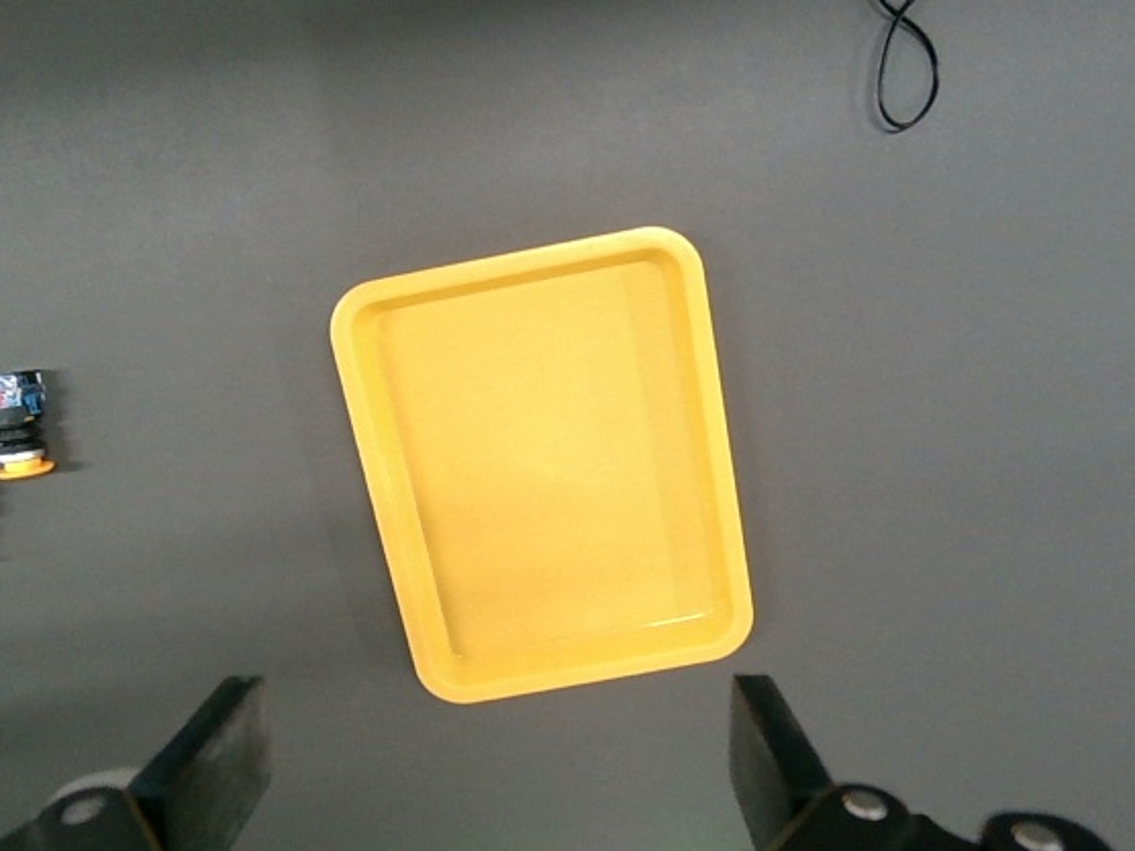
Edge to edge, the yellow tray spans 26.4 centimetres.
Measured from the camera, the yellow tray is 59.2 centimetres away.
